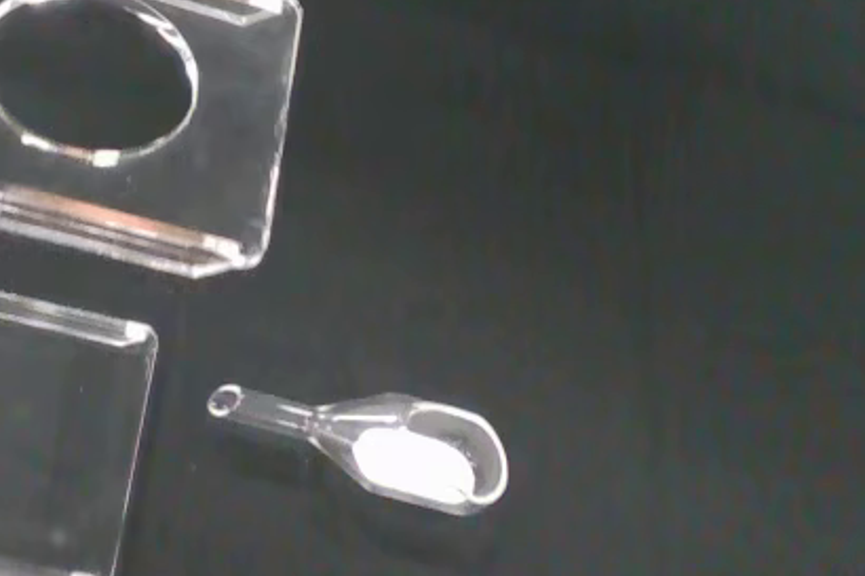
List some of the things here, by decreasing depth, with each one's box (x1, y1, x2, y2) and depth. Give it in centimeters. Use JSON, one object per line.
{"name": "clear glass weighing scoop", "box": [209, 384, 508, 515], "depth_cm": 44.9}
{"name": "white powder", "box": [352, 428, 475, 504], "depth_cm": 44.7}

